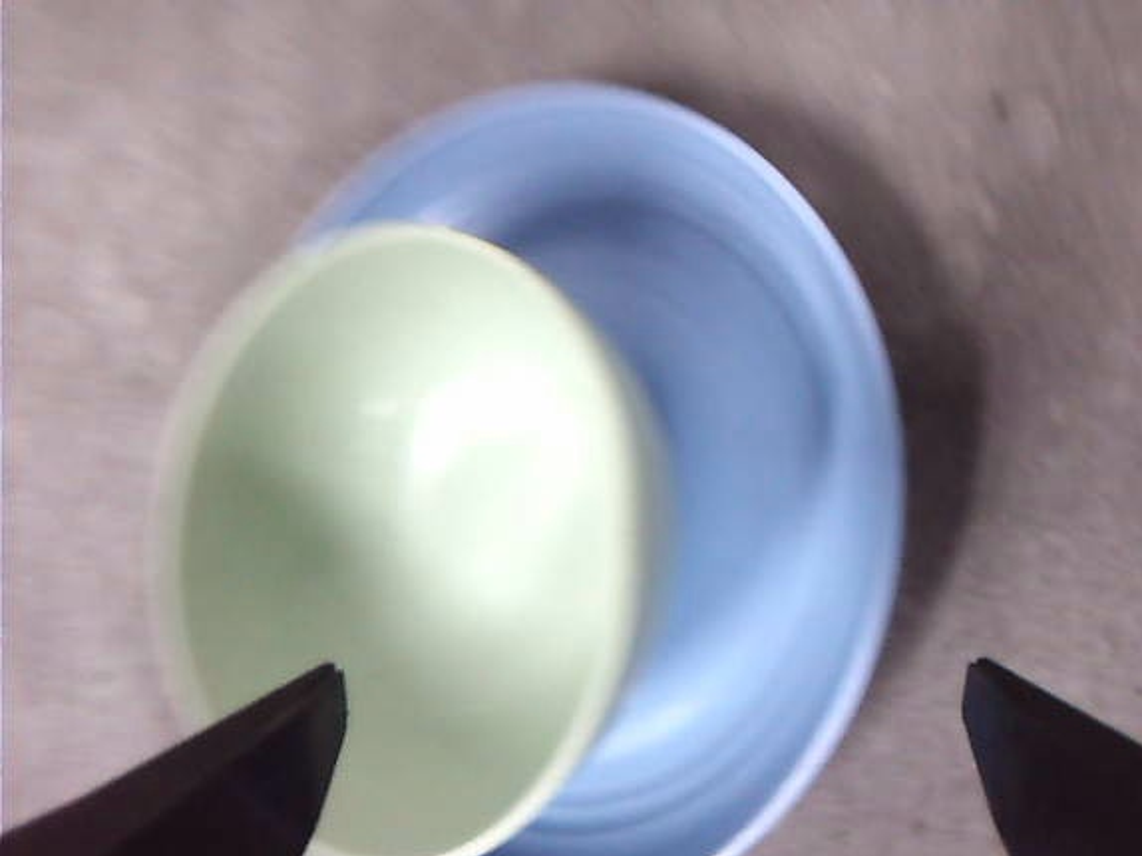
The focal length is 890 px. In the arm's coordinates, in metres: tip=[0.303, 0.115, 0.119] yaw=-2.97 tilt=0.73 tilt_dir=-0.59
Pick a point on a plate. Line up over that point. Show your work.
Plate: pixel (778, 498)
Spot straight below the gripper: (846, 653)
Error right in the image ≈ -0.021 m
Error up in the image ≈ 0.034 m
Image right, in the arm's axes = (cos(yaw), sin(yaw)) = (cos(-2.97), sin(-2.97)) = (-0.985, -0.171)
Image up, in the arm's axes = (-sin(yaw), cos(yaw)) = (0.171, -0.985)
Move = error right × image right + error up × image up = -0.021 × (-0.985, -0.171) + 0.034 × (0.171, -0.985) = (0.026, -0.030) m
Target = tip + move = (0.303, 0.115) + (0.026, -0.030) = (0.329, 0.085) m
Length of the move = √(0.026² + (-0.030)²) = 0.040 m
Lined up already (within 0.02 m)? 0.040 ≥ 0.02, so no
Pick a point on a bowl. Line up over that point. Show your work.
Bowl: pixel (396, 536)
Spot straight below the gripper: (846, 653)
Error right in the image ≈ -0.132 m
Error up in the image ≈ 0.025 m
Image right, in the arm's axes = (cos(yaw), sin(yaw)) = (cos(-2.97), sin(-2.97)) = (-0.985, -0.171)
Image up, in the arm's axes = (-sin(yaw), cos(yaw)) = (0.171, -0.985)
Move = error right × image right + error up × image up = -0.132 × (-0.985, -0.171) + 0.025 × (0.171, -0.985) = (0.134, -0.002) m
Target = tip + move = (0.303, 0.115) + (0.134, -0.002) = (0.437, 0.113) m
Length of the move = √(0.134² + (-0.002)²) = 0.134 m
Lined up already (within 0.02 m)? 0.134 ≥ 0.02, so no
